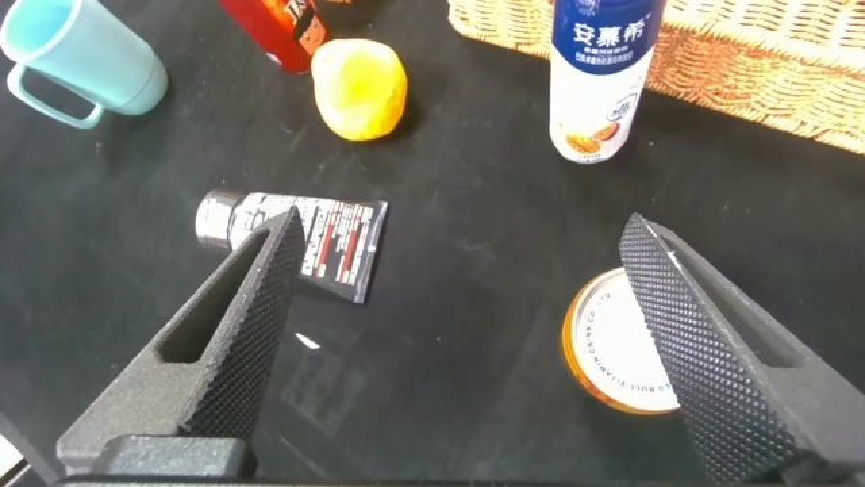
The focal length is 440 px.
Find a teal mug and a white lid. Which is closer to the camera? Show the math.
Teal mug: pixel (68, 41), depth ~ 33.8 cm
White lid: pixel (611, 338), depth ~ 17.9 cm
Depths: 17.9 < 33.8
Answer: white lid
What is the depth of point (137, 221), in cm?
39.2
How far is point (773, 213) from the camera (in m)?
0.252
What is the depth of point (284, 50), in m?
0.353
